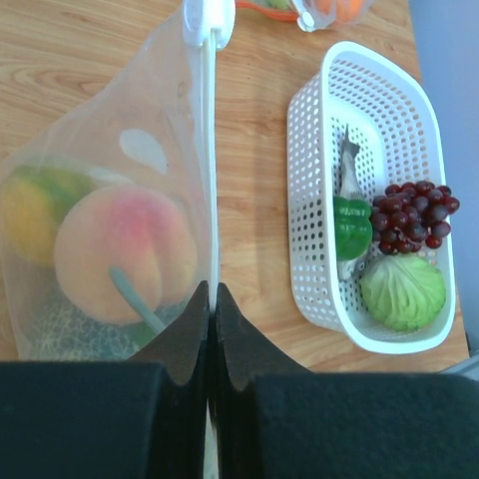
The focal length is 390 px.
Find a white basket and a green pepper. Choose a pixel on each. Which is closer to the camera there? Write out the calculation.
White basket: at (360, 90), depth ≈ 52.5 cm
Green pepper: at (353, 229), depth ≈ 39.1 cm
Depths: 39.1 < 52.5
Closer: green pepper
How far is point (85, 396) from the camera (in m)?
0.031
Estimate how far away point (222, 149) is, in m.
0.433
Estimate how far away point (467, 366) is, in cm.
65.8
